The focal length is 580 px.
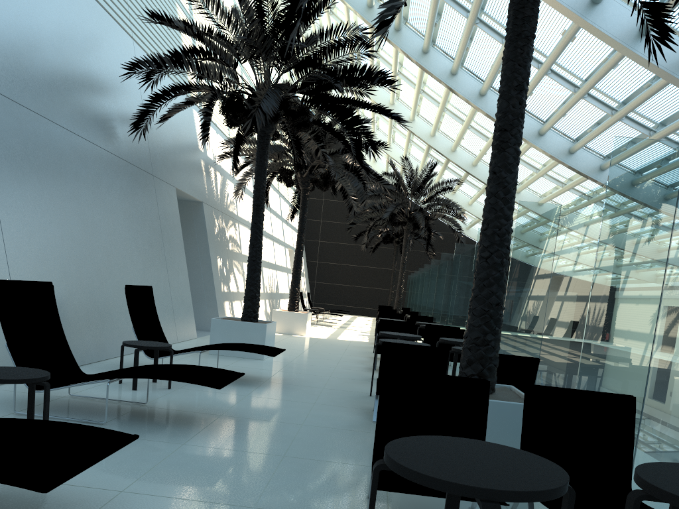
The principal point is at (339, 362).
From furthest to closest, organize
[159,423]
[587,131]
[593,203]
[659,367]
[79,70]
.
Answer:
[587,131]
[79,70]
[593,203]
[159,423]
[659,367]

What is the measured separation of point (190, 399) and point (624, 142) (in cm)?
475

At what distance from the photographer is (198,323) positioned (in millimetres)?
14778

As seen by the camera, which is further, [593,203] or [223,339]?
[223,339]

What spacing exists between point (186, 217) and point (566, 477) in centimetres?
1385

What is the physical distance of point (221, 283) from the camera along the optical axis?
50.4 feet

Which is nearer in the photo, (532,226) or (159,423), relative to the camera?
(159,423)

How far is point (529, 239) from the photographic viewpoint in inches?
275

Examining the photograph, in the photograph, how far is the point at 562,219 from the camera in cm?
681

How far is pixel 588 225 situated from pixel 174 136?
994 cm

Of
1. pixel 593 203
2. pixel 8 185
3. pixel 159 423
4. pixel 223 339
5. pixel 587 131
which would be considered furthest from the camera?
pixel 587 131

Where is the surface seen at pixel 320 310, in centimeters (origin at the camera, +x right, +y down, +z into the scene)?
(-116, -315, 3537)

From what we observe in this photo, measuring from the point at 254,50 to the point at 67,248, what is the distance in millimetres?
4333

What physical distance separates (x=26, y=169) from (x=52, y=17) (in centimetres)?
265

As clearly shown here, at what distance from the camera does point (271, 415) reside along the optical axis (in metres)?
6.00

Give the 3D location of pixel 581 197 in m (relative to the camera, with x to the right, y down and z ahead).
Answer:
(2.61, -1.78, 6.24)

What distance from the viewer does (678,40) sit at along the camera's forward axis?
959 centimetres

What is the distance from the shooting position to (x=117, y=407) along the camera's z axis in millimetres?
5690

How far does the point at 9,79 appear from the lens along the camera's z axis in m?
6.90

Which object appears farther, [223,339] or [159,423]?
[223,339]

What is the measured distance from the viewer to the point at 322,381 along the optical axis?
8.60 meters

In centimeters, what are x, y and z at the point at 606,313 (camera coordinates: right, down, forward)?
(198, -36, 428)

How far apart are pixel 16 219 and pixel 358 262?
94.8ft
